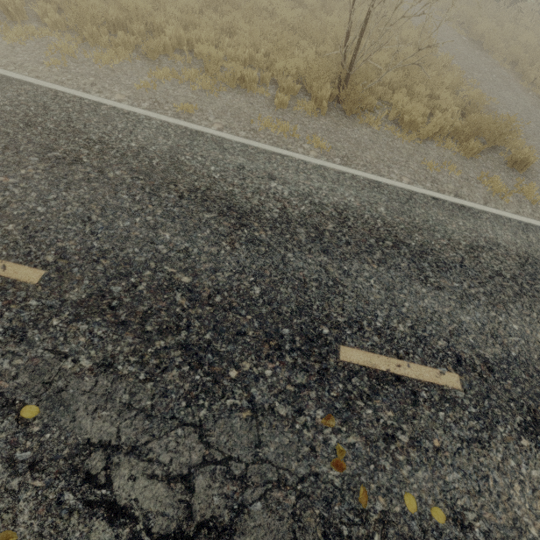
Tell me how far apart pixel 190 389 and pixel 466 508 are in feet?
9.56

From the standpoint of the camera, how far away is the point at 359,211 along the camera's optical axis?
473cm

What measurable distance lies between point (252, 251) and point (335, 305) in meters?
1.32

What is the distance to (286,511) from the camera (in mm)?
2459

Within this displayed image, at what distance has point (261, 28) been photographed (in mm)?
8063

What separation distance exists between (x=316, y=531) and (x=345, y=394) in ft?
3.87

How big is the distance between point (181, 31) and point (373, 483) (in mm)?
9226

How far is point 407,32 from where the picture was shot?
9.75 m

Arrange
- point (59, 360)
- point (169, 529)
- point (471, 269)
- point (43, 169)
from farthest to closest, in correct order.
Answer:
point (471, 269) > point (43, 169) > point (59, 360) > point (169, 529)

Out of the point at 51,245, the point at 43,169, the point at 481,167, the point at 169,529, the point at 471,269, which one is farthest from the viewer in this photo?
the point at 481,167

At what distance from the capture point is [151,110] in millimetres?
5430

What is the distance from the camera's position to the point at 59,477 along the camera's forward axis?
2310 millimetres

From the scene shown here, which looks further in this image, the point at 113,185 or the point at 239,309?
the point at 113,185

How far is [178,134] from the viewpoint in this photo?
4987 millimetres

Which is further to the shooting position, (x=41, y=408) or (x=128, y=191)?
(x=128, y=191)

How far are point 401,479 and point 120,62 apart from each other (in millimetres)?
8783

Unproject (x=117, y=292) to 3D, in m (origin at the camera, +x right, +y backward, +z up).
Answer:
(-1.74, -3.18, -0.25)

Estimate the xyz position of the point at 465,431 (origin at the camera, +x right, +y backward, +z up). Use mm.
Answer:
(2138, -3083, -1774)

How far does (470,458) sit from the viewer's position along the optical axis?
295cm

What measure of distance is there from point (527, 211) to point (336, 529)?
22.8ft

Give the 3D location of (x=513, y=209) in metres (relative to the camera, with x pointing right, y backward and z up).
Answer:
(5.09, -5.89, 1.26)

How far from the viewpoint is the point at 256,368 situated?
3029mm
